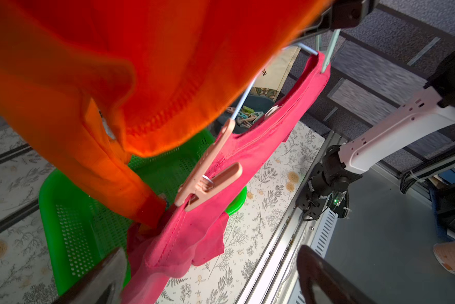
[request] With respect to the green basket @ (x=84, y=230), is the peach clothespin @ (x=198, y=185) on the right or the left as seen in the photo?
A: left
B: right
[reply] B
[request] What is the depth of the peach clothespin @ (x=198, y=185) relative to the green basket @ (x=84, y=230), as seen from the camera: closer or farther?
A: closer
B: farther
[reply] A
